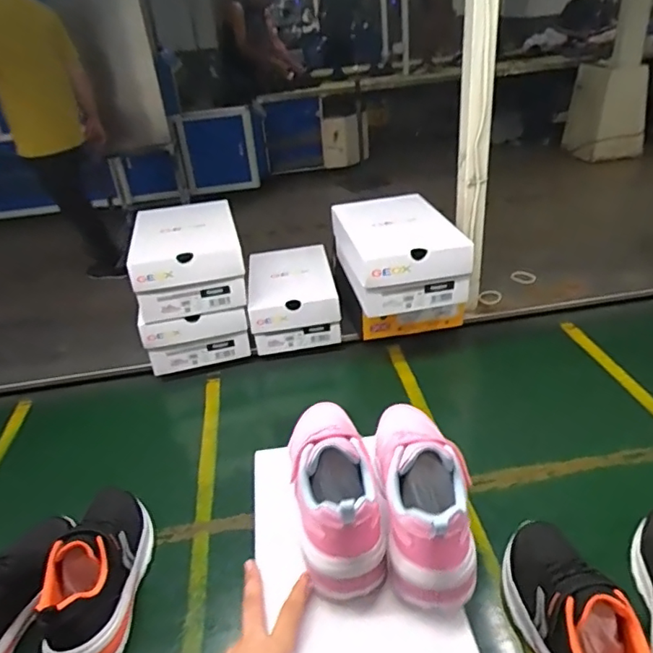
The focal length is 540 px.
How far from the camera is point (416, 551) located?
460mm

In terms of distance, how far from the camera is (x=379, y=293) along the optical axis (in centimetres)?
86.6

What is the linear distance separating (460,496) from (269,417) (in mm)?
627

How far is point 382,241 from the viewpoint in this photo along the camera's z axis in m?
0.899

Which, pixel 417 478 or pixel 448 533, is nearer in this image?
pixel 448 533

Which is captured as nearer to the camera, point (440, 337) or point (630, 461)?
point (630, 461)

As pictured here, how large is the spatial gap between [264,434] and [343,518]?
2.092 ft

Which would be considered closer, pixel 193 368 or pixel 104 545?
pixel 104 545

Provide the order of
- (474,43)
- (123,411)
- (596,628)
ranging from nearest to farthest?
(596,628) → (474,43) → (123,411)

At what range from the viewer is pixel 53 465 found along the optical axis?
0.945 meters

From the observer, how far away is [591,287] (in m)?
1.149

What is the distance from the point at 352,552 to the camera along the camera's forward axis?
48.1 centimetres

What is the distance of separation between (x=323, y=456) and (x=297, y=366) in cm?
53.3

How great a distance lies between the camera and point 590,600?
0.483 meters

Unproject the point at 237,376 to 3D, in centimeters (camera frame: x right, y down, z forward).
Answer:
(-17.1, 9.6, 103.3)

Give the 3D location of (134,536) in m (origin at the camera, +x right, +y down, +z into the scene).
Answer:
(-0.237, 0.259, 0.664)

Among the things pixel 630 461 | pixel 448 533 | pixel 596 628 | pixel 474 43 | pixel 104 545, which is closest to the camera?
pixel 448 533

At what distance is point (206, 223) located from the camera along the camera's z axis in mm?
1038

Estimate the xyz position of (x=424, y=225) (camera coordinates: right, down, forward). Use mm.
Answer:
(168, -173, 921)

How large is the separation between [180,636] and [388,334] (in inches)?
23.98

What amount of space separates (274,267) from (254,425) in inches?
12.72

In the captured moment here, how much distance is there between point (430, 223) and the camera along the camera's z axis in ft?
3.039

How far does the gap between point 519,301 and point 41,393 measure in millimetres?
951
